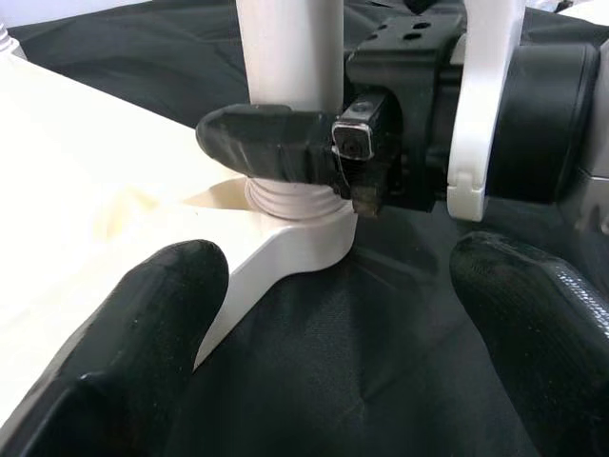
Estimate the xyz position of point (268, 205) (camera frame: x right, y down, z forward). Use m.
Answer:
(-0.016, -0.009, 0.151)

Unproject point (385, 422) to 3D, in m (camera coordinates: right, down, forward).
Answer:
(0.025, 0.064, 0.127)

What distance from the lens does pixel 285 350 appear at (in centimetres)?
14.6

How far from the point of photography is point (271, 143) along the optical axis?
0.113 meters

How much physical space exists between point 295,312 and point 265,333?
0.015 meters

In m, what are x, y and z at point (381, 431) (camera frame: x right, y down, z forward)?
(0.023, 0.066, 0.125)

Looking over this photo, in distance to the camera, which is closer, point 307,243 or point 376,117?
point 376,117

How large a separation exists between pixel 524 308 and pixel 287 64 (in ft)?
0.315

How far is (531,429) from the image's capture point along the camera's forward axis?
68 mm

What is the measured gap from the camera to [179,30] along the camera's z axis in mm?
381

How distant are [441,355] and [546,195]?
0.074 metres

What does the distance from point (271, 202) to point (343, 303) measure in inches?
2.05

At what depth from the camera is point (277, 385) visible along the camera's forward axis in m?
0.136

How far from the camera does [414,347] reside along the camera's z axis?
0.147m

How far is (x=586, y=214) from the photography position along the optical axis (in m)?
0.095

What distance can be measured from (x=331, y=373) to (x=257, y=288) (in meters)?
0.045

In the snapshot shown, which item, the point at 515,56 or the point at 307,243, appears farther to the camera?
the point at 307,243

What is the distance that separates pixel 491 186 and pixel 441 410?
7.8 cm

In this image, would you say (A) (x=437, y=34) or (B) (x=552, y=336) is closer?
(B) (x=552, y=336)

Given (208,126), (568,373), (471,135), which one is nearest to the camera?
(568,373)

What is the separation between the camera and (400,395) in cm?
13.4

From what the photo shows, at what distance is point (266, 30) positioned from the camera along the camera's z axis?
4.66 inches

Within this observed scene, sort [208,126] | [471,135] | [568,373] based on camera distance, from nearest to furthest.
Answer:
1. [568,373]
2. [471,135]
3. [208,126]
